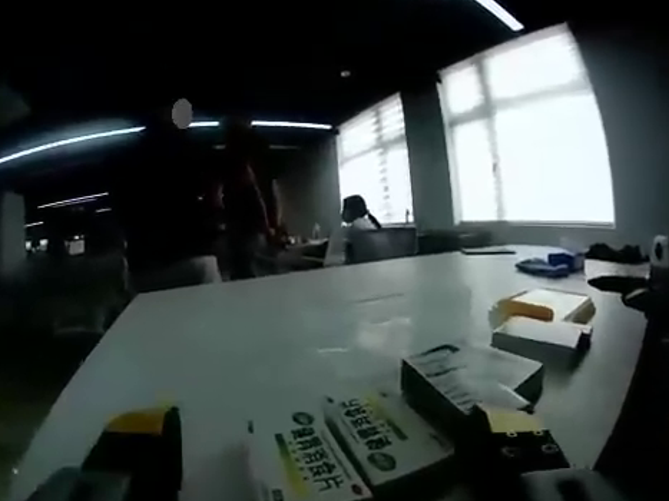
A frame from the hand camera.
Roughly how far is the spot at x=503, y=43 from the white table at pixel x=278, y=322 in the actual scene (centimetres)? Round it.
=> 329 cm.
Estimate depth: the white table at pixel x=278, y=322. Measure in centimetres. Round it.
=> 58 cm.
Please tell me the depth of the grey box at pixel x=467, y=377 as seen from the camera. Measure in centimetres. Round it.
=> 21 cm.
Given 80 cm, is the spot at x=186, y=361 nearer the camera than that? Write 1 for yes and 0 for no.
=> 1
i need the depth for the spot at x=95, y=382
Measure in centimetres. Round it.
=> 30 cm.
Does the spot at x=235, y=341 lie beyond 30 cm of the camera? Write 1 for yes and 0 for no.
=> 1
